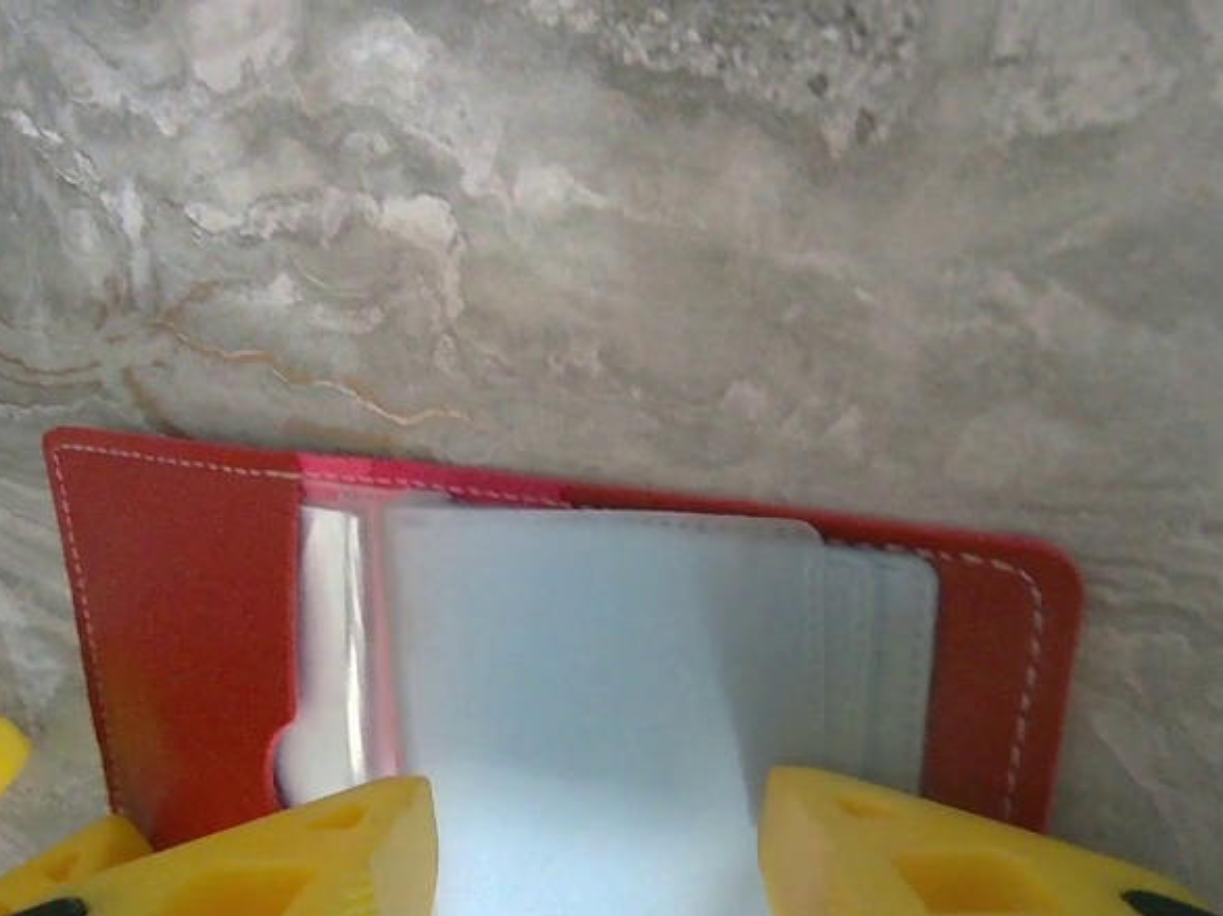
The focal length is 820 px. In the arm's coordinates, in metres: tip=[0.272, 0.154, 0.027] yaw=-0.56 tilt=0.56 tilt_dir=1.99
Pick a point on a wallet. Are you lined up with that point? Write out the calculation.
Wallet: at (184, 533)
Spot straight below the gripper: (638, 774)
Error right in the picture ≈ -0.075 m
Error up in the picture ≈ 0.026 m
Picture right, in the arm's axes = (cos(yaw), sin(yaw)) = (cos(-0.56), sin(-0.56)) = (0.847, -0.531)
Picture up, in the arm's axes = (-sin(yaw), cos(yaw)) = (0.531, 0.847)
Move = error right × picture right + error up × picture up = -0.075 × (0.847, -0.531) + 0.026 × (0.531, 0.847) = (-0.050, 0.062) m
Goal = tip + move = (0.272, 0.154) + (-0.050, 0.062) = (0.222, 0.216) m
Length of the move = √((-0.050)² + 0.062²) = 0.080 m
Lined up (within 0.02 m)? 0.080 ≥ 0.02, so no
